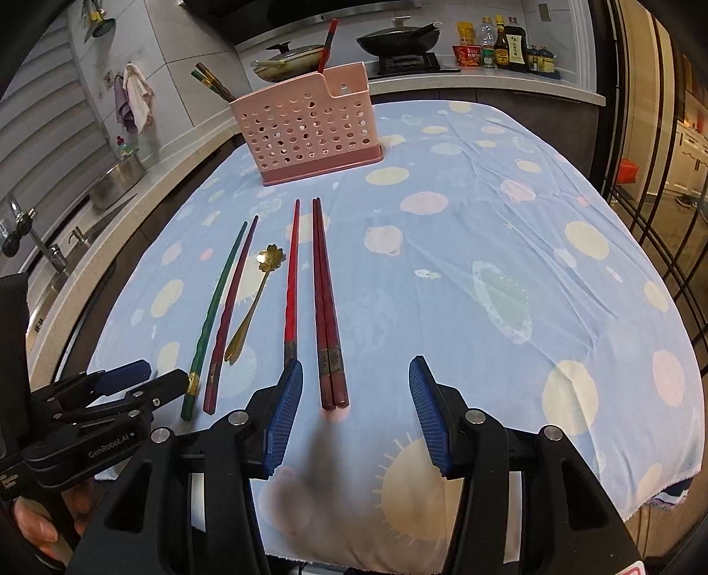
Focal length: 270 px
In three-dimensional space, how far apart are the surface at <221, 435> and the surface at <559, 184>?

379 millimetres

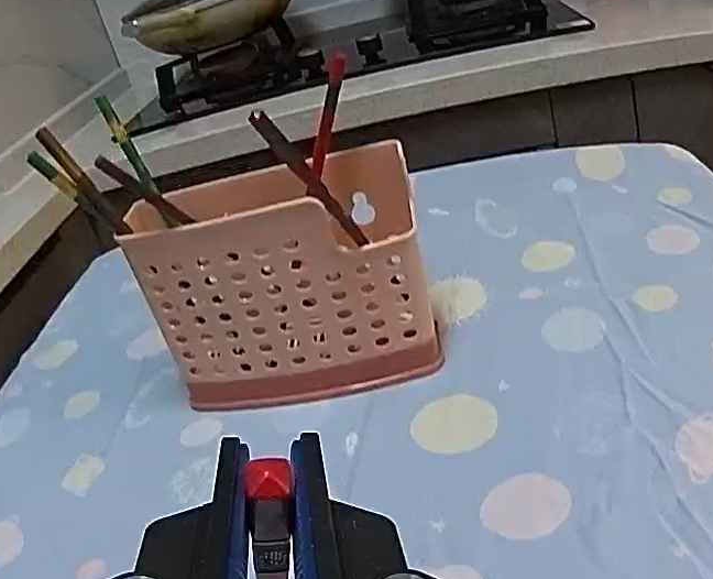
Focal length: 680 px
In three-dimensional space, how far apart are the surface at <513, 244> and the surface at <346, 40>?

755 millimetres

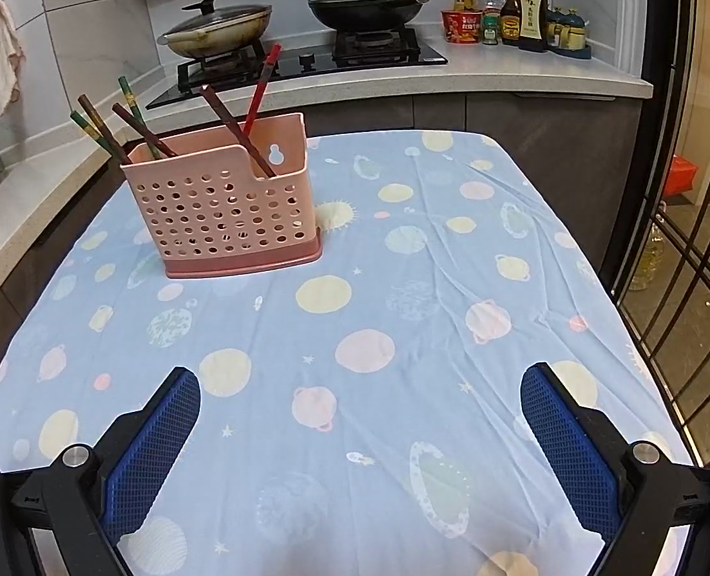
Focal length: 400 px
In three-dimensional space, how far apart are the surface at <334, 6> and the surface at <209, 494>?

1021 millimetres

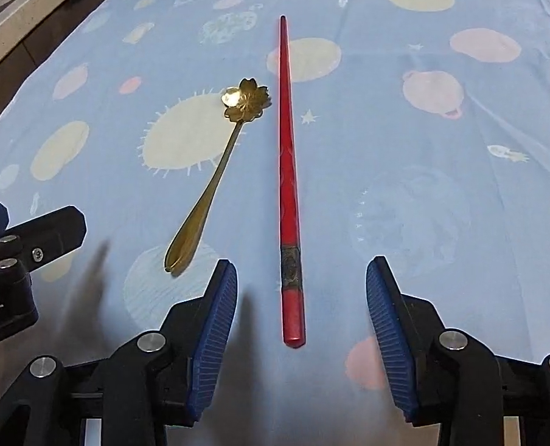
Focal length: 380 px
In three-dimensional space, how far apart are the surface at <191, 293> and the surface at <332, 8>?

233 millimetres

